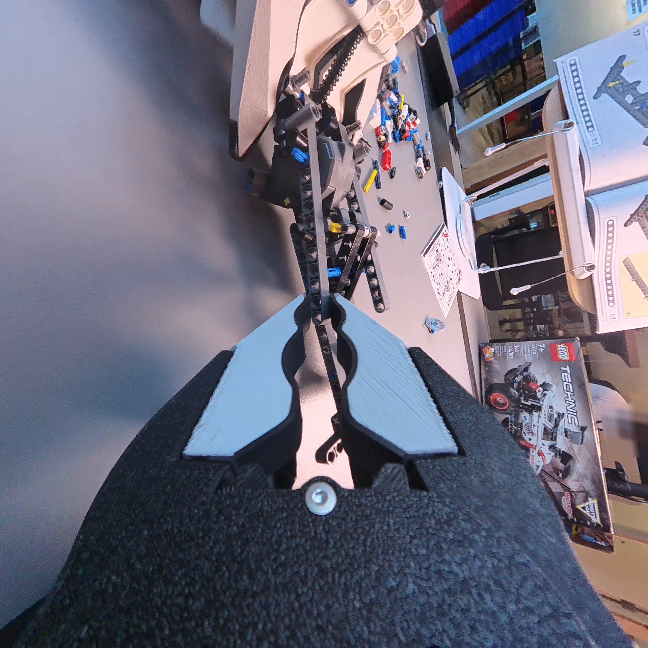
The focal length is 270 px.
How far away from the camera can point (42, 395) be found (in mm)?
94

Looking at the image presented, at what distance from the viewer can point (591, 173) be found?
0.358 metres

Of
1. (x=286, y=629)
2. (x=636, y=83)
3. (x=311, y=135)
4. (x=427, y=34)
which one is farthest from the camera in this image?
(x=427, y=34)

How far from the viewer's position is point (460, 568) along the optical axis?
43 millimetres

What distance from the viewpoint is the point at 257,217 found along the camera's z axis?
17.2 centimetres

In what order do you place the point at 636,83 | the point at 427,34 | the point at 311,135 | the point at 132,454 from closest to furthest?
the point at 132,454 < the point at 311,135 < the point at 636,83 < the point at 427,34

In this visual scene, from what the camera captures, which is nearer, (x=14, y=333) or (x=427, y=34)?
(x=14, y=333)

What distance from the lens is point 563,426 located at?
405mm

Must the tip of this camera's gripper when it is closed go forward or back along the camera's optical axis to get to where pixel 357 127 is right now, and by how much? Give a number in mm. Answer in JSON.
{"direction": "forward", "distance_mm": 23}

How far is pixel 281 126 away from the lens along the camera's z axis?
5.33 inches

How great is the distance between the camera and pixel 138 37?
132 mm

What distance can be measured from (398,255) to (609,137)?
328 mm

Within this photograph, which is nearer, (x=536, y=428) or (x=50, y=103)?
(x=50, y=103)

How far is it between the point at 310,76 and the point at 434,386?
6.43 inches

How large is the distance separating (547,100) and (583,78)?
3.9 cm

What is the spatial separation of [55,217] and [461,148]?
4643 mm

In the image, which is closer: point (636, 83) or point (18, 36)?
point (18, 36)

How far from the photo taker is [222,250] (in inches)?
5.96

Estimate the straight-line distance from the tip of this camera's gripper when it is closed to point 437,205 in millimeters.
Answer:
387

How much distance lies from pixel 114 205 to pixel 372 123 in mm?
287

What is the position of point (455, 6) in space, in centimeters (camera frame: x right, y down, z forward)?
(177.2, -427.3, 365.6)

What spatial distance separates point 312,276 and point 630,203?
47.0 centimetres

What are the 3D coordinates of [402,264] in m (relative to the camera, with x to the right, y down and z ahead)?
(0.092, -0.069, 0.318)

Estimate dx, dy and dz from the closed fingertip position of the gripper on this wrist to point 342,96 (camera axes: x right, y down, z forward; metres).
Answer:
(0.011, -0.123, 0.011)

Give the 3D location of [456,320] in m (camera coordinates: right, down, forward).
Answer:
(0.214, -0.006, 0.441)

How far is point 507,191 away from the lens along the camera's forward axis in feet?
10.642

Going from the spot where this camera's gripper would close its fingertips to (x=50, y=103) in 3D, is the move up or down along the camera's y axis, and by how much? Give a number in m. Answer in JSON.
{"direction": "up", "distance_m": 0.071}
